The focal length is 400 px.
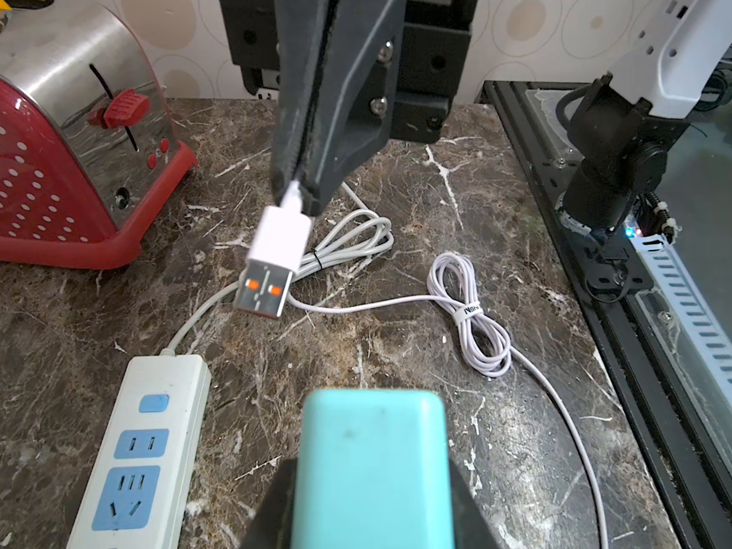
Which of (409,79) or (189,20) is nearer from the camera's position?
(409,79)

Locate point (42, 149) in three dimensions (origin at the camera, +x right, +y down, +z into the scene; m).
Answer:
(-0.251, -0.092, 0.303)

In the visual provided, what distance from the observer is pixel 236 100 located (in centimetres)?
60.3

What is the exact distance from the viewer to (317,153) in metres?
0.12

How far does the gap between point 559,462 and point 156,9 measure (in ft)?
2.41

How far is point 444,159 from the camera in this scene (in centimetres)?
53.8

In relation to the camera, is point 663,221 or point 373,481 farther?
point 663,221

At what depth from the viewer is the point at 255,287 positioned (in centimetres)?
10.2

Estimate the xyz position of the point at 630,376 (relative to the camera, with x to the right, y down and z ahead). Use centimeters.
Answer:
(23.7, 8.5, 36.2)

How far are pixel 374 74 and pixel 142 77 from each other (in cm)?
34.4

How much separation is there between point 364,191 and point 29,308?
0.36m

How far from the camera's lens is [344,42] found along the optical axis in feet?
0.40

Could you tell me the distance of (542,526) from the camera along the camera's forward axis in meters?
0.29

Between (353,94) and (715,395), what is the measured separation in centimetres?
41.0

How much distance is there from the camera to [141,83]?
38.4 cm

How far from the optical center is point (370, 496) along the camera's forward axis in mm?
66

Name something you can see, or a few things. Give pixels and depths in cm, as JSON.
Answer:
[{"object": "teal adapter", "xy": [371, 481], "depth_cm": 6.7}, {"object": "white strip", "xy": [137, 462], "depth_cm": 27.8}]

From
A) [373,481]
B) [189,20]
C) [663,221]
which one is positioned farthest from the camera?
[189,20]
